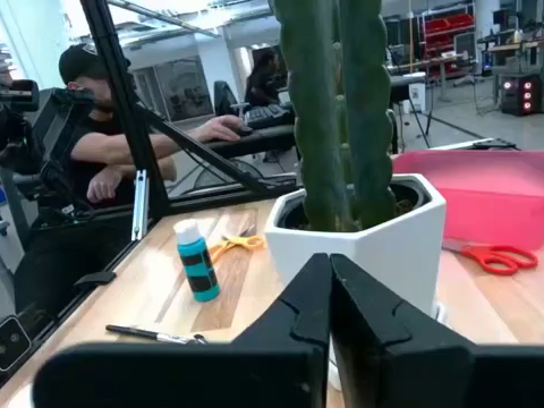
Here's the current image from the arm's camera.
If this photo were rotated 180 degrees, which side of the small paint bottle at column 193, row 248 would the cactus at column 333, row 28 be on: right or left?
Left.

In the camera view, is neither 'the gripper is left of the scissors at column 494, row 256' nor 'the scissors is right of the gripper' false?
Yes.

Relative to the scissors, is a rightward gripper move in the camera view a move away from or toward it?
Toward.

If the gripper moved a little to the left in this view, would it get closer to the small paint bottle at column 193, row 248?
Yes.

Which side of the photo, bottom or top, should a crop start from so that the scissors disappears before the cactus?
Bottom.

